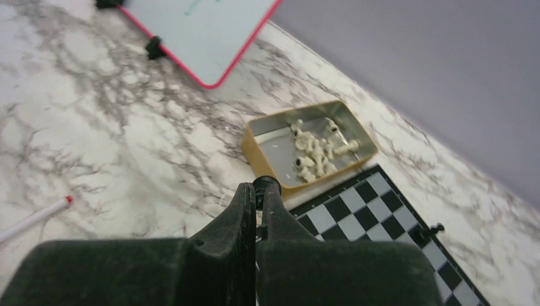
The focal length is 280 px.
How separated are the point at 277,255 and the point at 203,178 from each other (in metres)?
0.36

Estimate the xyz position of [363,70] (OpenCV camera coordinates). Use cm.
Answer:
(19.8, -18.2, 59.5)

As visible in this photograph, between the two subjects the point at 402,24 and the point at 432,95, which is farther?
the point at 432,95

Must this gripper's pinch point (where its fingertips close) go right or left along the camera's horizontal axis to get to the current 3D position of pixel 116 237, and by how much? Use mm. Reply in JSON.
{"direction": "left", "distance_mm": 170}

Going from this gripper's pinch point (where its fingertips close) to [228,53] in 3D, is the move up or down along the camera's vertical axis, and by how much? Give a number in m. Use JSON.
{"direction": "up", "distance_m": 0.170}

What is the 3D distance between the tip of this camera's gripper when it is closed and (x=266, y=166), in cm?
22.0

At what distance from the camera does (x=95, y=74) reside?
41.9 centimetres

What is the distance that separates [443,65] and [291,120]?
0.31 metres

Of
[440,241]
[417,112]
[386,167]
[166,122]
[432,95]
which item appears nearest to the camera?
[166,122]

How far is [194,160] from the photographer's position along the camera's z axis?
1.281 ft

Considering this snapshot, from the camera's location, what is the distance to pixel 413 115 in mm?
590

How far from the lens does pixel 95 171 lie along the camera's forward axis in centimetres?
34.2

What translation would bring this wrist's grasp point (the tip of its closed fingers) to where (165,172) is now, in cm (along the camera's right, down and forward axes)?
(-13.6, 0.5, 21.9)

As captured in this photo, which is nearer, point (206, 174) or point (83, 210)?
point (83, 210)

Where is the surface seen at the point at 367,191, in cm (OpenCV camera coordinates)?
(15.0, 5.7, 42.9)

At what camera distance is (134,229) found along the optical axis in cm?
32.0

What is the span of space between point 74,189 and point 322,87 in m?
0.45

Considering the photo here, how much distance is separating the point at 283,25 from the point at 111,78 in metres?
0.39

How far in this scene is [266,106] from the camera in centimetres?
48.6

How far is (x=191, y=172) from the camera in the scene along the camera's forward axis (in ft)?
1.24

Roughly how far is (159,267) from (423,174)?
564mm

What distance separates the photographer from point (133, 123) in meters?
0.39

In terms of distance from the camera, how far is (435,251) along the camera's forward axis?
40.5 centimetres

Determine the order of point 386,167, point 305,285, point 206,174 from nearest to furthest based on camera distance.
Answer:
point 305,285
point 206,174
point 386,167

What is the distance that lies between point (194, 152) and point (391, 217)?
0.31 metres

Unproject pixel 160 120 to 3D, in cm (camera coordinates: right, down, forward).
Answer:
(-16.4, -5.0, 40.9)
